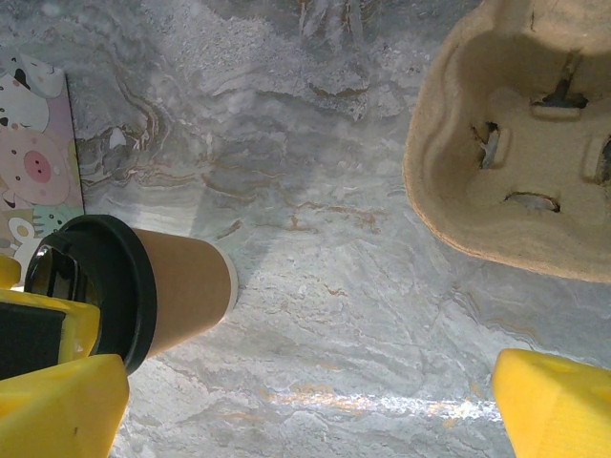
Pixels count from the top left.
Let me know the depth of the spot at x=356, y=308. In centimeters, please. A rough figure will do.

22

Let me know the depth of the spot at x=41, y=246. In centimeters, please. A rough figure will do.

18

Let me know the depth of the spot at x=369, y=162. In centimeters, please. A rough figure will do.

22

